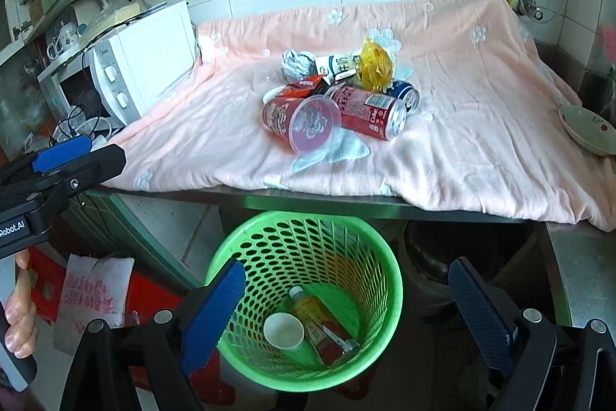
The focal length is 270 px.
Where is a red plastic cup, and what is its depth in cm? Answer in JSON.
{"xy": [302, 122], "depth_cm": 35.7}
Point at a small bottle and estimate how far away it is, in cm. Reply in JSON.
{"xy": [329, 338], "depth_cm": 42.2}
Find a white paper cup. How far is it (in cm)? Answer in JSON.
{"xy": [283, 330], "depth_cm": 43.0}
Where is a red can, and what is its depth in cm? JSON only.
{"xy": [366, 112], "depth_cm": 37.7}
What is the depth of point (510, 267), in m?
0.416
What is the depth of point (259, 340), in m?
0.396
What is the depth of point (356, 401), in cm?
70.2
